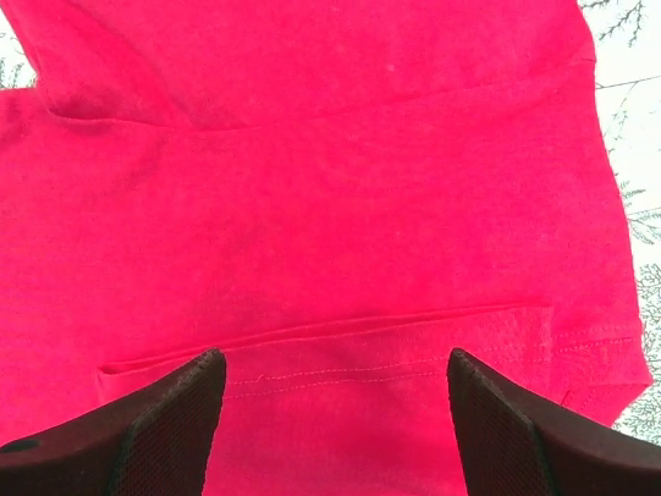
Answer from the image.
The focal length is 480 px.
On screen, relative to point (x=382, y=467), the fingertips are higher.
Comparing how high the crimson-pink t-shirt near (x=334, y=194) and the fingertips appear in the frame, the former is higher.
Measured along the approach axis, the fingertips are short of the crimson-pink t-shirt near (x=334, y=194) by 7.4cm.
